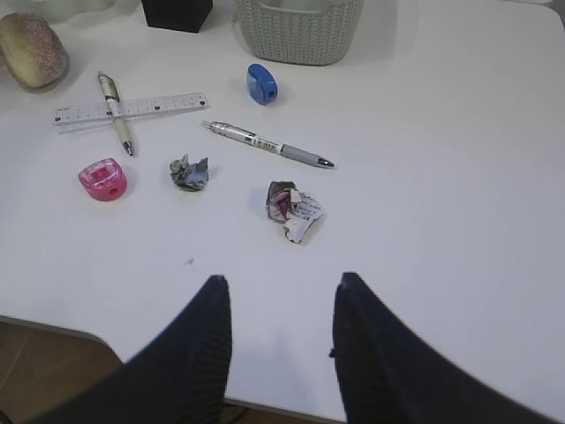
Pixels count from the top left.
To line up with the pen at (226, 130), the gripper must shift left.
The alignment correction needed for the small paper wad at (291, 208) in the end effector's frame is 15 mm right and 98 mm down.
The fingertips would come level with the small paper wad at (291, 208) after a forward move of 249 mm.
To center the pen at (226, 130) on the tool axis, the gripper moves 51 mm left and 54 mm down.
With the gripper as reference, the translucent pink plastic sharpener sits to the left.
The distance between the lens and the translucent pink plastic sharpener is 402 mm.
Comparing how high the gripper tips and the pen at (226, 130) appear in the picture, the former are lower.
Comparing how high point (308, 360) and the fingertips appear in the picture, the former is lower.
